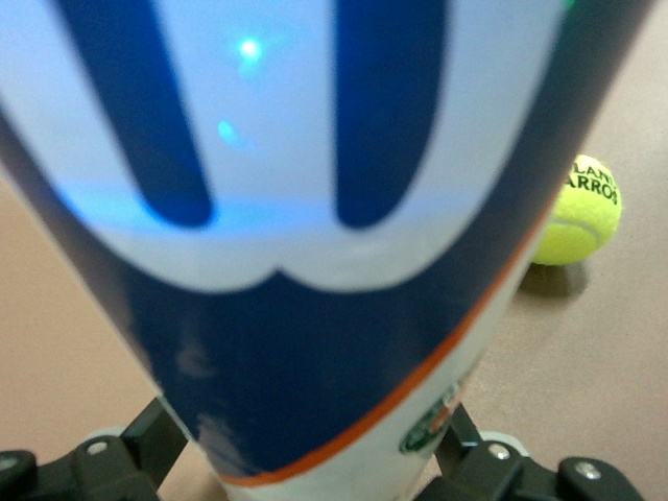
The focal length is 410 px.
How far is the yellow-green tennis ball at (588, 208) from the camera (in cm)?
22.3
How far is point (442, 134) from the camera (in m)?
0.07
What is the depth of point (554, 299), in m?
0.23
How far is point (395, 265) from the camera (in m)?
0.07
